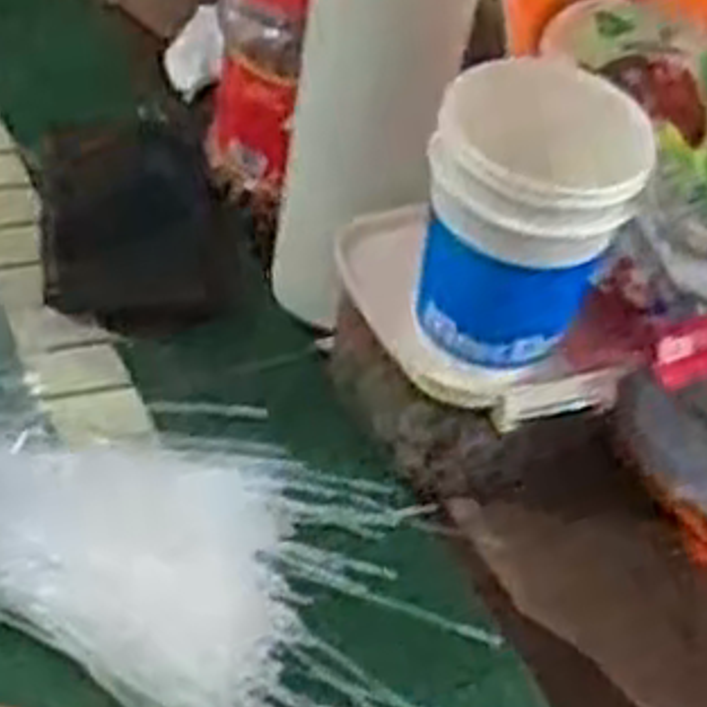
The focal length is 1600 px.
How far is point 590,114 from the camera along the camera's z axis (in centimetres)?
57.7

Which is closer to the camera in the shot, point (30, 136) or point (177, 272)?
point (177, 272)

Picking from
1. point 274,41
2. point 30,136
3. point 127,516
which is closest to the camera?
point 127,516

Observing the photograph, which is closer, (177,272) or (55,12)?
(177,272)

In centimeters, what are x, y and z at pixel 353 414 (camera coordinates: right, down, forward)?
(0.0, 2.5, 64.3)

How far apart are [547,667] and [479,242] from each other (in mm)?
152

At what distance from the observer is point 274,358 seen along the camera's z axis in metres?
0.681

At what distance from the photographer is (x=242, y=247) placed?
29.26 inches

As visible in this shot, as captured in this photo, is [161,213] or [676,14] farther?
[161,213]

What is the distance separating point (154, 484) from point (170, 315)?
6.34 inches

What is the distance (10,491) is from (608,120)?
0.245 meters

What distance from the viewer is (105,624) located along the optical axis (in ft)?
1.690

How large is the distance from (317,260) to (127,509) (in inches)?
7.85

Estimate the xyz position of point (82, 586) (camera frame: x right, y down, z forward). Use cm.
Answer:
(-8.9, 7.7, 52.0)

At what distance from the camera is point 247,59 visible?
728mm

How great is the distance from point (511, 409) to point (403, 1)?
164 millimetres

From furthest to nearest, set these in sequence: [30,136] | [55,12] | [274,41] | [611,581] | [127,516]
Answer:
[55,12], [30,136], [274,41], [611,581], [127,516]

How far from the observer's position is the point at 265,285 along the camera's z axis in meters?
0.722

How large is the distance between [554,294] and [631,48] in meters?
0.092

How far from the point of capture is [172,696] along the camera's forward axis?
19.86 inches

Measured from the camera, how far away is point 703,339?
577 mm

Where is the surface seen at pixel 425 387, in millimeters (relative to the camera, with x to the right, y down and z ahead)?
(27, 13, 602)

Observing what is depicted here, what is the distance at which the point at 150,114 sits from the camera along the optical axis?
83.6 cm
